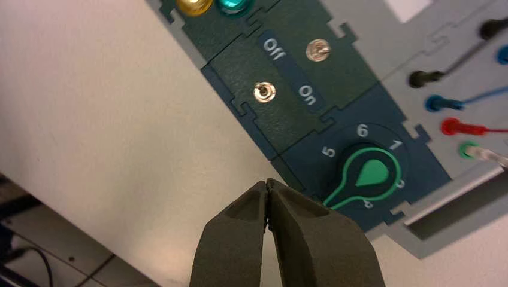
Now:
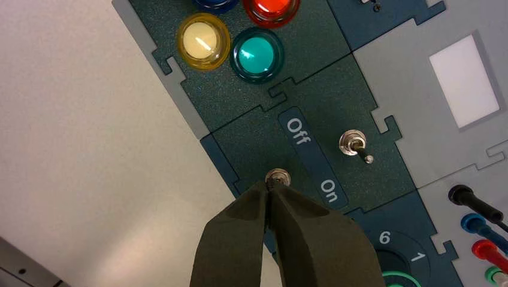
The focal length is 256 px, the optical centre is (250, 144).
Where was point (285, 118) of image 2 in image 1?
[262, 40]
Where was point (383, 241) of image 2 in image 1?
[362, 134]
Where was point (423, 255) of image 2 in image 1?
[399, 142]
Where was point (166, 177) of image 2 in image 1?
[183, 136]
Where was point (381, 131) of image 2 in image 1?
[338, 37]
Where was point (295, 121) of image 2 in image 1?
[270, 41]
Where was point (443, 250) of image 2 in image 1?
[416, 134]
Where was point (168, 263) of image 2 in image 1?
[192, 219]
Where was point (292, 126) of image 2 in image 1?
[269, 45]
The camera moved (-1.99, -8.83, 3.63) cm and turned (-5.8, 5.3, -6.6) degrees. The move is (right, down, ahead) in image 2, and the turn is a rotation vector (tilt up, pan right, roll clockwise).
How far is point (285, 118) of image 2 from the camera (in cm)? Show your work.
Same point in image 1: (262, 40)
Lens distortion: small
Without the rotation = (262, 40) rotated by (5.8, -5.3, 6.6) degrees = (252, 10)
Shift in y = 10 - 118 = -108 px
Pixels from centre = 10 - 144 = -134 px
Depth = (focal length · move down - pixels from centre · move ahead) / shift = (256 · (-8.83) - (-134) · 3.63) / (-108) = (-2260.48 - (-486.42)) / (-108) = -1774.06 / (-108) = 16.4 cm
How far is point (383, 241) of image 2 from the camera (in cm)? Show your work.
Same point in image 1: (362, 134)
Lens distortion: small
Without the rotation = (362, 134) rotated by (5.8, -5.3, 6.6) degrees = (337, 120)
Shift in y = 120 - 241 = -121 px
Pixels from centre = 120 - 144 = -24 px
Depth = (focal length · move down - pixels from centre · move ahead) / shift = (256 · (-8.83) - (-24) · 3.63) / (-121) = (-2260.48 - (-87.12)) / (-121) = -2173.36 / (-121) = 18.0 cm
